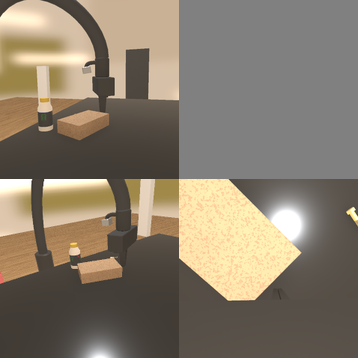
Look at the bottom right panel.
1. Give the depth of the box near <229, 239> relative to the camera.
~5.4 inches
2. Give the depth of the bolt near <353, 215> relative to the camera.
~6.7 inches
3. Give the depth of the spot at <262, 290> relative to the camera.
~5.8 inches
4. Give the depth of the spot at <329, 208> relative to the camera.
~6.9 inches
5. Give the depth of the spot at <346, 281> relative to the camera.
~7.5 inches
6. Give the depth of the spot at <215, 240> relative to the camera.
~5.4 inches
